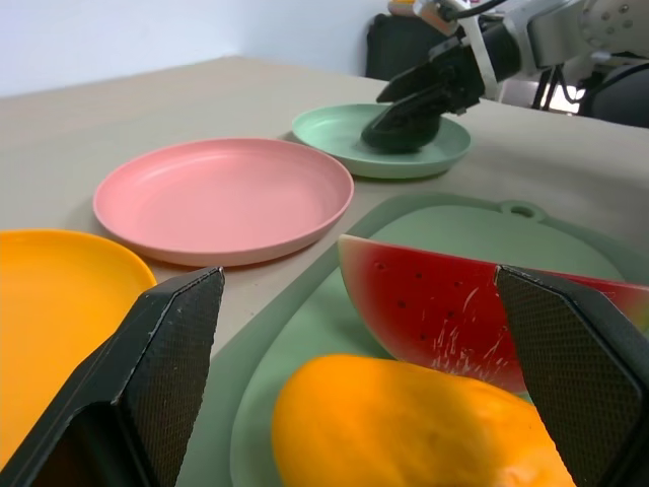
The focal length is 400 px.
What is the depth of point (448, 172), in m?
0.387
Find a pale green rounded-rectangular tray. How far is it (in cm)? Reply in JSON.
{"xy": [241, 357], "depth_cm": 19.6}
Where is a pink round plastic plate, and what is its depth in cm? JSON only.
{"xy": [219, 202], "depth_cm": 32.4}
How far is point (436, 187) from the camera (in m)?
0.363
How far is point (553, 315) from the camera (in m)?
0.076
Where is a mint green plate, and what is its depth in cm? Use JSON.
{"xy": [330, 129], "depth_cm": 47.6}
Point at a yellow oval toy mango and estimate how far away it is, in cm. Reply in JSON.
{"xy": [361, 421], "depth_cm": 11.6}
